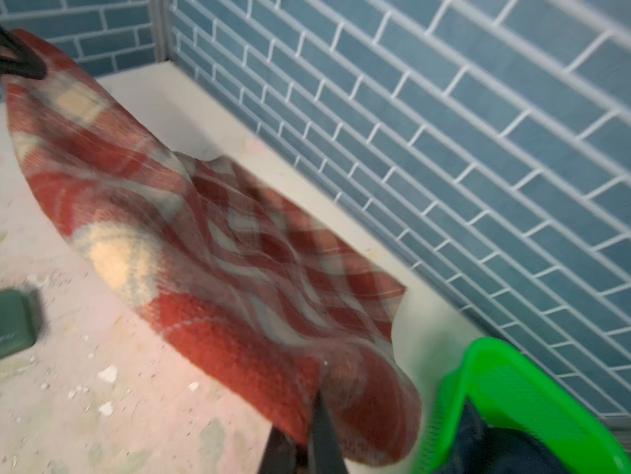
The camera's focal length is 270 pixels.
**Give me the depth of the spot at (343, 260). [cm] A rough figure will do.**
49cm

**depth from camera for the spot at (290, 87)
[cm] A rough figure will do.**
53cm

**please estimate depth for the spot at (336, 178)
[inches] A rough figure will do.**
23in

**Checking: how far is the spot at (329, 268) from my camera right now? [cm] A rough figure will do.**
47cm

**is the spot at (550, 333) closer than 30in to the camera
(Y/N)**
Y

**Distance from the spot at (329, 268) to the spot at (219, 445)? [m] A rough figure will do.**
0.28m

